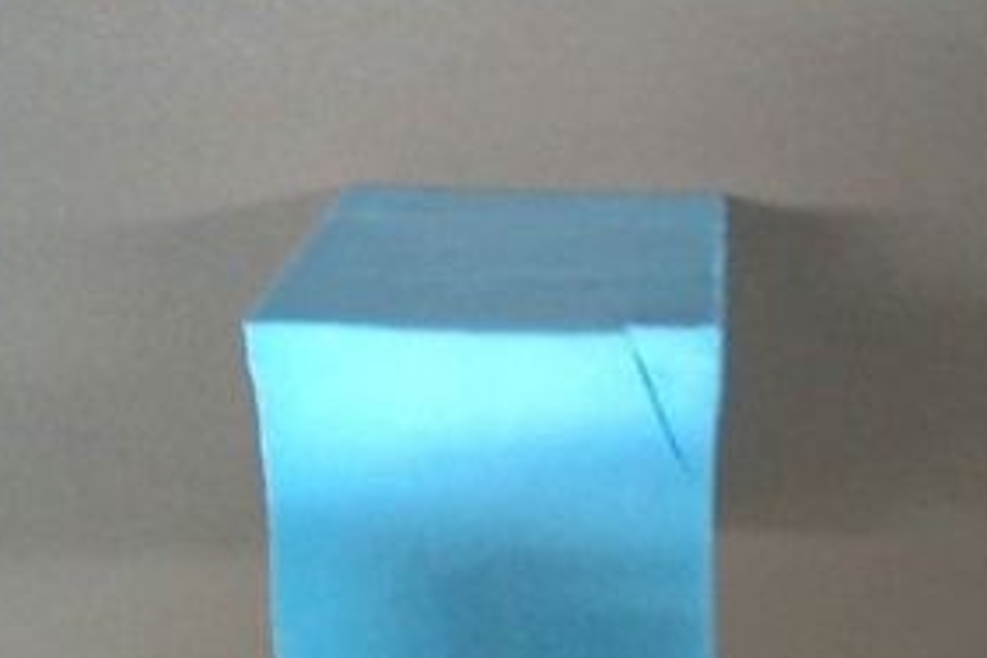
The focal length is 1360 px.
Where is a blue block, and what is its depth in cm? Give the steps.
Pixel: (484, 365)
Edges: (264, 447), (715, 458)
Size in pixels = √((715 − 264)² + (458 − 447)²) = 451 px
Real size ≈ 5.5 cm
Depth = focal length × real size / size in pixels = 1360 × 5.5 / 451 = 16.6 cm
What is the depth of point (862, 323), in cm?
22.1
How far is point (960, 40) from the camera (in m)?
0.202
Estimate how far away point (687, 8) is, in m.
0.203
